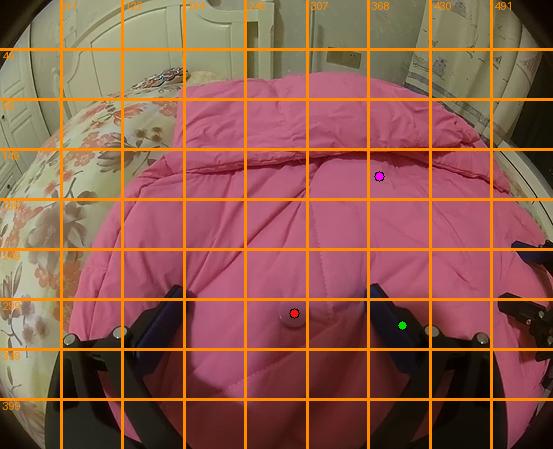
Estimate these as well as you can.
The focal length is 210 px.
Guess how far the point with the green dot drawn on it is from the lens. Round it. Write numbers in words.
three inches

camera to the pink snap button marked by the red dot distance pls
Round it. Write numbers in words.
four inches

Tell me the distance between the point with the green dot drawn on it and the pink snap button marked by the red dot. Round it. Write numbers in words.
two inches

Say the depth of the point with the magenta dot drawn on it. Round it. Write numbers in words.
six inches

